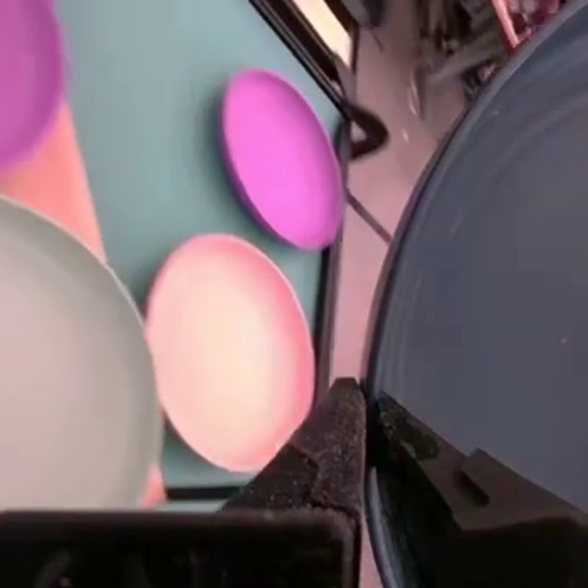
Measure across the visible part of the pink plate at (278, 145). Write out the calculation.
True size ≈ 18.8 cm
Edge pixels: (246, 70), (316, 247)
Size in the image = √((316 - 246)² + (247 - 70)²) = 190 px
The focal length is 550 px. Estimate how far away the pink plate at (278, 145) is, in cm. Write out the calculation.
Depth = focal length · true size / size in the image = 550 · 18.8 / 190 = 54.4 cm
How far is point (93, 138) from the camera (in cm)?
39.3
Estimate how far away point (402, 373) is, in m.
0.117
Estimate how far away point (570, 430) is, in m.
0.138
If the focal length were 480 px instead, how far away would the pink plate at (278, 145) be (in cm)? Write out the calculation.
Depth = focal length · true size / size in the image = 480 · 18.8 / 190 = 47.5 cm
